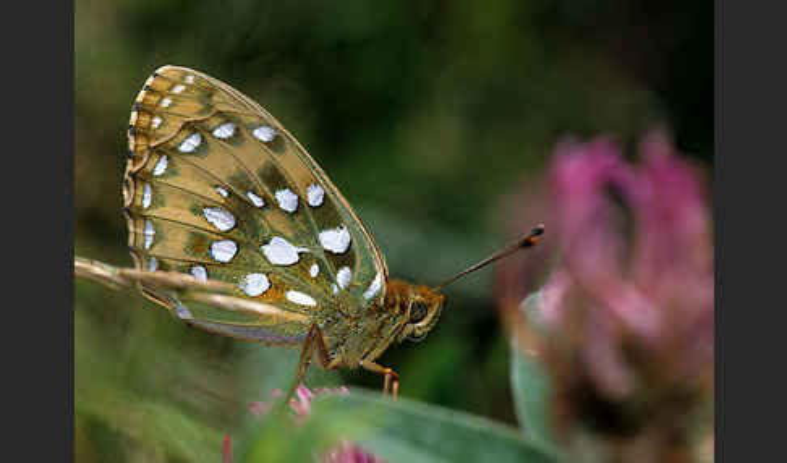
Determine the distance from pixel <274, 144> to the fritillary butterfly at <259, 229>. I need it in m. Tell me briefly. About 0.009m.
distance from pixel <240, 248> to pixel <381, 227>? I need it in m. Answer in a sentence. That's roughly 0.048m.
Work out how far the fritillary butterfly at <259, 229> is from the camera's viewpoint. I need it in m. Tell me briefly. 0.170m or so.
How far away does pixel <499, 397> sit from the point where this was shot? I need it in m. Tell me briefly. 0.175m, roughly.
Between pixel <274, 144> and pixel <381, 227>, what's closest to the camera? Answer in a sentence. Pixel <274, 144> is nearer.
